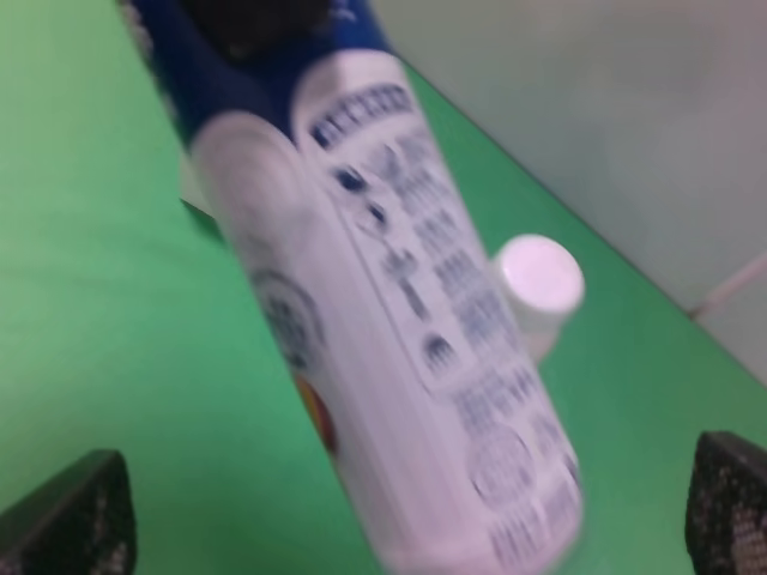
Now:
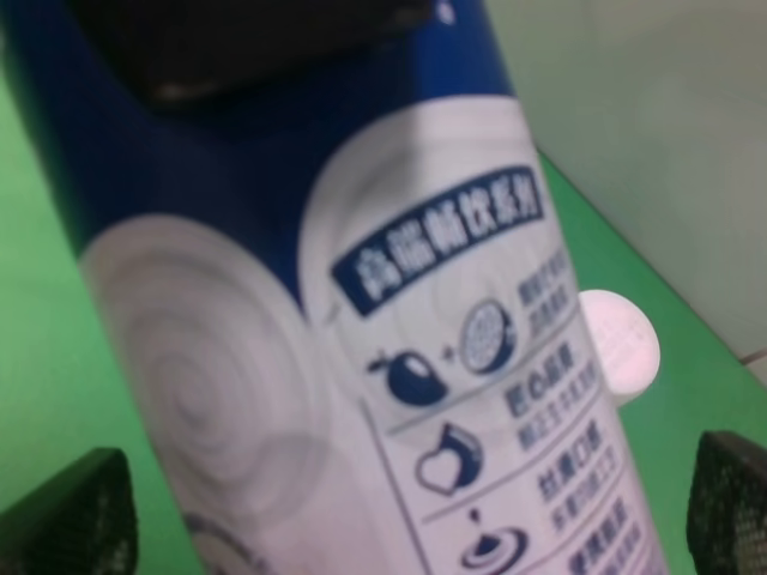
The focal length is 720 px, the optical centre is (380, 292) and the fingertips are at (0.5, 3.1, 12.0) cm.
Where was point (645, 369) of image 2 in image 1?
[568, 295]
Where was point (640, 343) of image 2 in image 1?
[565, 275]
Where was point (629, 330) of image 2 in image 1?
[556, 264]
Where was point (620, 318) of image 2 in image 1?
[549, 256]
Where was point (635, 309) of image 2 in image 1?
[563, 251]
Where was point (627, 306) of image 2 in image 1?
[555, 246]
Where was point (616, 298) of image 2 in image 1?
[545, 240]
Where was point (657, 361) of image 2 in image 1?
[580, 291]
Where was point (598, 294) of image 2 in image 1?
[532, 239]
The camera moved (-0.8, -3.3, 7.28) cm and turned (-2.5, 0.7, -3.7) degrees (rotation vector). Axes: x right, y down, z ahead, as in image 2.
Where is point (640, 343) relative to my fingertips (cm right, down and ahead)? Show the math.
In image 1: (565, 275)
Lens distortion: small
Corrected for the turn = (565, 275) rotated by (2.5, -0.7, 3.7) degrees = (558, 255)
Disparity in y = 255 − 343 = -88 px
Pixels from centre = 255 − 292 = -37 px
Depth = (focal length × move down − pixels from centre × move ahead) / disparity = (720 × (-3.3) − (-37) × 7.28) / (-88) = (-2376 − (-269.36)) / (-88) = -2106.64 / (-88) = 23.9 cm
Right of the camera = (x − centre x) × depth / focal length = (640 − 380) × 23.9 / 720 = 8.6 cm
Down from the camera = (y − centre y) × depth / focal length = (343 − 292) × 23.9 / 720 = 1.7 cm
Offset = (right, down, depth) − fingertips = (8.6, 1.7, 23.9) − (0.5, 3.1, 12.0) = (8.1, -1.4, 11.9) cm
If I closed now, would that point be between the fingertips? no
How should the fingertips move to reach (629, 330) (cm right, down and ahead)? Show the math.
In image 1: (556, 264)
Lens distortion: small
Corrected for the turn = (556, 264) rotated by (2.5, -0.7, 3.7) degrees = (550, 244)
Disparity in y = 244 − 330 = -86 px
Pixels from centre = 244 − 292 = -48 px
Depth = (focal length × move down − pixels from centre × move ahead) / disparity = (720 × (-3.3) − (-48) × 7.28) / (-86) = (-2376 − (-349.44)) / (-86) = -2026.56 / (-86) = 23.6 cm
Right of the camera = (x − centre x) × depth / focal length = (629 − 380) × 23.6 / 720 = 8.2 cm
Down from the camera = (y − centre y) × depth / focal length = (330 − 292) × 23.6 / 720 = 1.2 cm
Offset = (right, down, depth) − fingertips = (8.2, 1.2, 23.6) − (0.5, 3.1, 12.0) = (7.7, -1.9, 11.6) cm
If I closed now, would that point be between the fingertips? no
